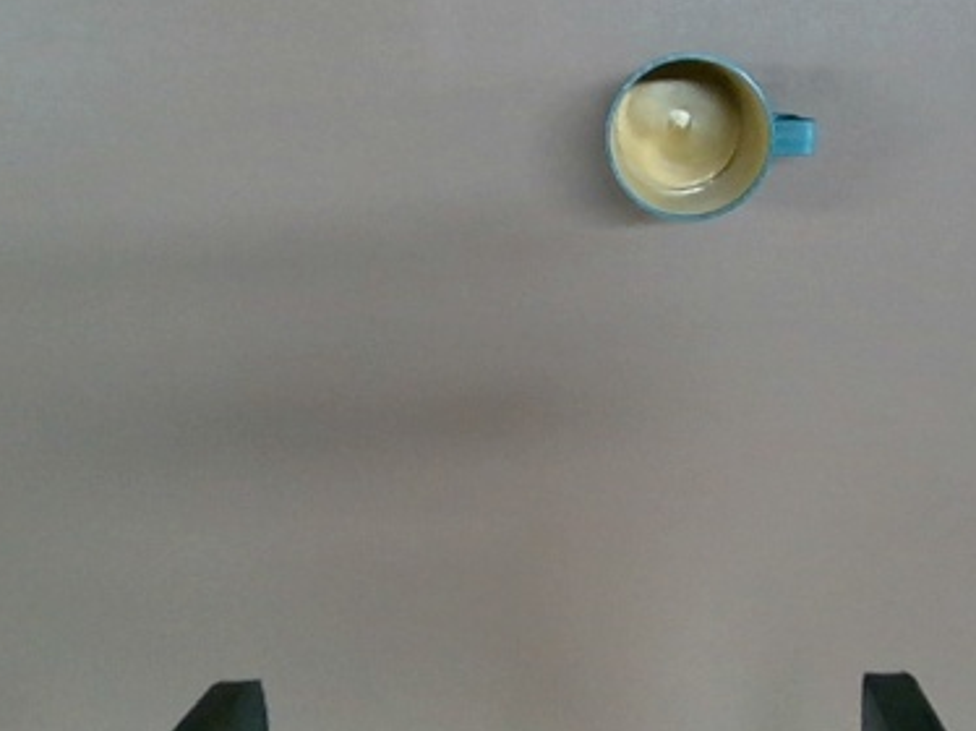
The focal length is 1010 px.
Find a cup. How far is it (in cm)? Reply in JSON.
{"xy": [692, 134], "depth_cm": 58.4}
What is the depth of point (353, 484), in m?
0.641
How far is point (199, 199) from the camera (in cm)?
59.5
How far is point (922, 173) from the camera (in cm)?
59.1
